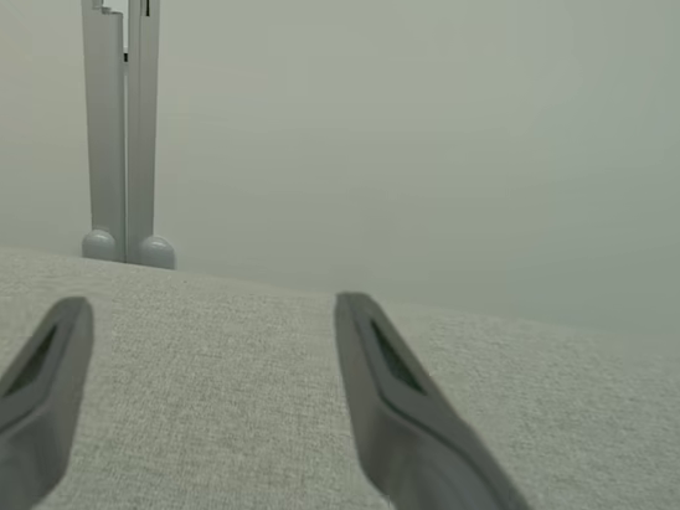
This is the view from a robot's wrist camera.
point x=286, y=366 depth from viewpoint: 0.269 m
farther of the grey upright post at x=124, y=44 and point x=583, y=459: The grey upright post at x=124, y=44
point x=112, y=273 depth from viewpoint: 0.325 m
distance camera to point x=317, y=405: 0.248 m
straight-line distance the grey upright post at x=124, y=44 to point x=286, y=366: 0.420 m
